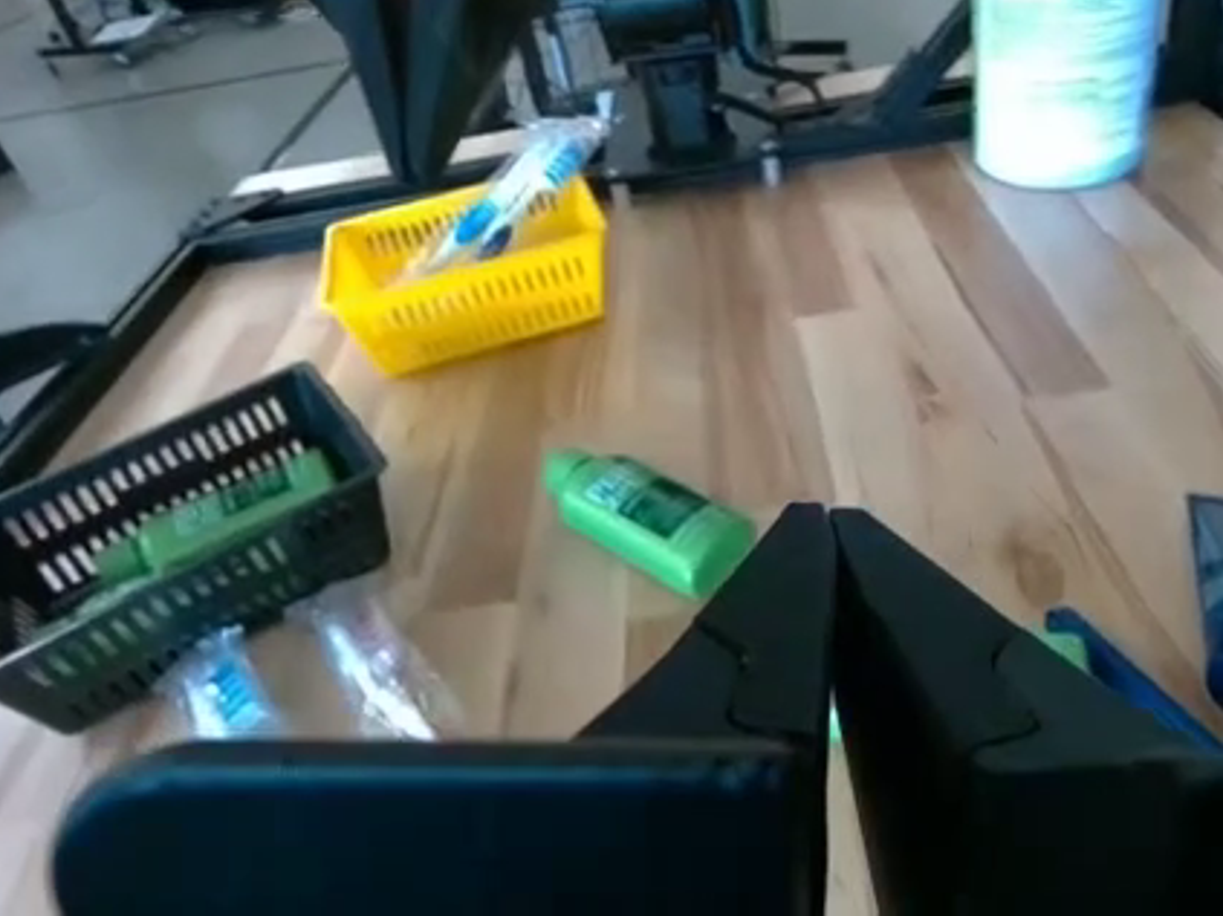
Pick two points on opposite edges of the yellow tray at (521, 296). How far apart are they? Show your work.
Real size ≈ 14.7 cm
Edge pixels: (329, 309), (605, 234)
Size in the image = √((605 - 329)² + (309 - 234)²) = 286 px
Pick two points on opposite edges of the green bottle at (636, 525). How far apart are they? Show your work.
Real size ≈ 3.4 cm
Edge pixels: (621, 555), (661, 478)
Size in the image = √((661 - 621)² + (555 - 478)²) = 87 px
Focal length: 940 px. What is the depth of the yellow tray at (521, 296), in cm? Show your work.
Depth = focal length · real size / size in the image = 940 · 14.7 / 286 = 48.3 cm
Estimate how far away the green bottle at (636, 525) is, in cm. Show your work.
Depth = focal length · real size / size in the image = 940 · 3.4 / 87 = 36.7 cm
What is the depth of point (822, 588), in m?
0.083
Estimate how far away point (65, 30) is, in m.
4.817
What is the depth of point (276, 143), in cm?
356.0
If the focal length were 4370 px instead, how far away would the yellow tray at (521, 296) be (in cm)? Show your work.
Depth = focal length · real size / size in the image = 4370 · 14.7 / 286 = 224.6 cm
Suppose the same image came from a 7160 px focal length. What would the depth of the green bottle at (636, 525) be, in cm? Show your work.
Depth = focal length · real size / size in the image = 7160 · 3.4 / 87 = 279.8 cm
